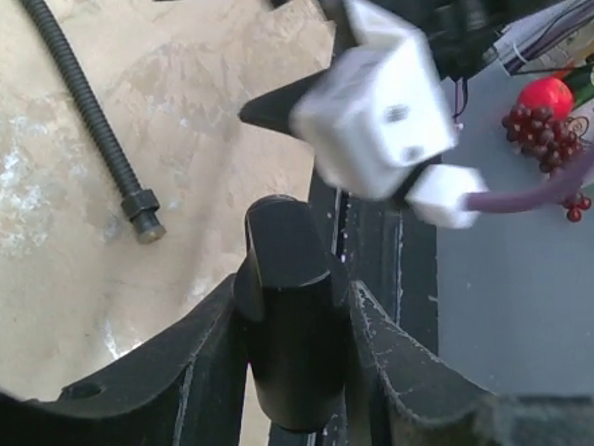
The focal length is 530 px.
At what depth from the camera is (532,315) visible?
22.63 inches

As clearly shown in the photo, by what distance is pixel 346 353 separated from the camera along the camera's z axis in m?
0.12

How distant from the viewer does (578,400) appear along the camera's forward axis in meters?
0.03

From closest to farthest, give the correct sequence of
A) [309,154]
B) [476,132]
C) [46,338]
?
[46,338]
[309,154]
[476,132]

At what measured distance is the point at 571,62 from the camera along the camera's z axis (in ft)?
2.86

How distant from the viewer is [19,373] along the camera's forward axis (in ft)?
0.92

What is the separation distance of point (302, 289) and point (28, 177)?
282 mm

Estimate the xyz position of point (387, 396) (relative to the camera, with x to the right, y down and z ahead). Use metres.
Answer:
(0.012, 0.024, 0.072)

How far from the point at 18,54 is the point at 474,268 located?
17.79 inches

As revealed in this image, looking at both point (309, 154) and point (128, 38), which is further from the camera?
point (309, 154)

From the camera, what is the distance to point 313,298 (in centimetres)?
10.4

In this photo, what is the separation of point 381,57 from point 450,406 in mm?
137

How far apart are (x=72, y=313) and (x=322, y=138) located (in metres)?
0.21

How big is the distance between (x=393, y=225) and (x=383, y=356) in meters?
0.42

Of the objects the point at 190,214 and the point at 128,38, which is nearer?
the point at 190,214

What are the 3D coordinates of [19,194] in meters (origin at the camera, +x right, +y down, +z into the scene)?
(-0.164, -0.017, 0.318)

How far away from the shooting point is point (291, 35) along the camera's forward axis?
1.799 ft

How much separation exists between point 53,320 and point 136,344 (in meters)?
0.05

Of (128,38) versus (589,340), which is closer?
(128,38)

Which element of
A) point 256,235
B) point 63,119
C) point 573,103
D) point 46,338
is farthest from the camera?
point 573,103

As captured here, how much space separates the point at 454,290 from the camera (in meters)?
0.51

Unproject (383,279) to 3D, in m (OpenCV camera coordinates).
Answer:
(0.076, 0.050, 0.463)

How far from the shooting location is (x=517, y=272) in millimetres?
594
